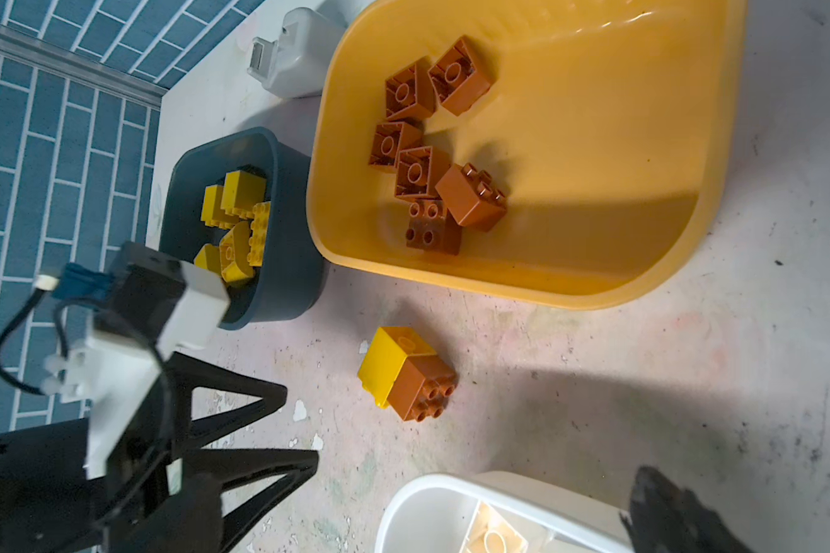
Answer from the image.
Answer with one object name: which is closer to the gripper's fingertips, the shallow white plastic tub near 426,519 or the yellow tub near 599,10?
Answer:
the shallow white plastic tub
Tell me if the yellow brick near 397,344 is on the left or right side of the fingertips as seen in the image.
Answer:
left
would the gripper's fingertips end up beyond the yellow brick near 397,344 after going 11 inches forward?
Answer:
yep
